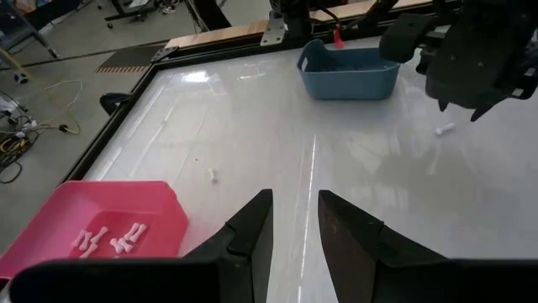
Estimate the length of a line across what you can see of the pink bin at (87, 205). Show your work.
Physical span ≈ 19.3 cm
Edge pixels: (22, 232), (182, 211)
Span in the image = √((182 − 22)² + (232 − 211)²) = 161 px
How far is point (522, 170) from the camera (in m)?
0.29
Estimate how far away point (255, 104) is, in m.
0.49
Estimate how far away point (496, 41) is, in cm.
20.8
